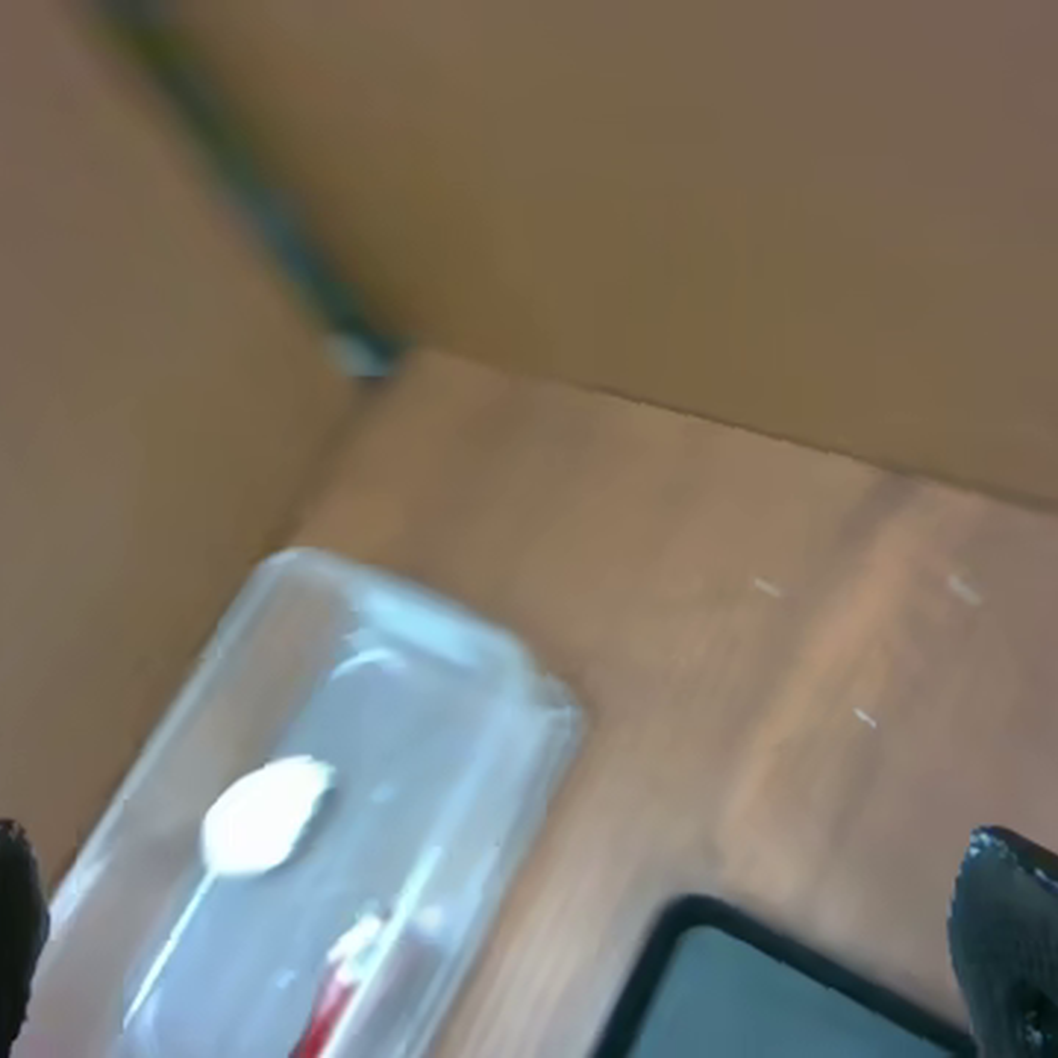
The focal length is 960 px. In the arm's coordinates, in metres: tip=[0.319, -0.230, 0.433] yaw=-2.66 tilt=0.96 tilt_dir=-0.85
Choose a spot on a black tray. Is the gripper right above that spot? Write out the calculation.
Black tray: at (771, 1003)
Going straight down, the gripper lands at: (782, 1006)
Error right in the picture ≈ -0.005 m
Error up in the picture ≈ 0.001 m
Picture right, in the arm's axes = (cos(yaw), sin(yaw)) = (cos(-2.66), sin(-2.66)) = (-0.886, -0.463)
Picture up, in the arm's axes = (-sin(yaw), cos(yaw)) = (0.463, -0.886)
Move = error right × picture right + error up × picture up = -0.005 × (-0.886, -0.463) + 0.001 × (0.463, -0.886) = (0.005, 0.001) m
Target = tip + move = (0.319, -0.230) + (0.005, 0.001) = (0.324, -0.229) m
Distance to move = √(0.005² + 0.001²) = 0.005 m
Lined up (within 0.02 m)? 0.005 < 0.02, so yes
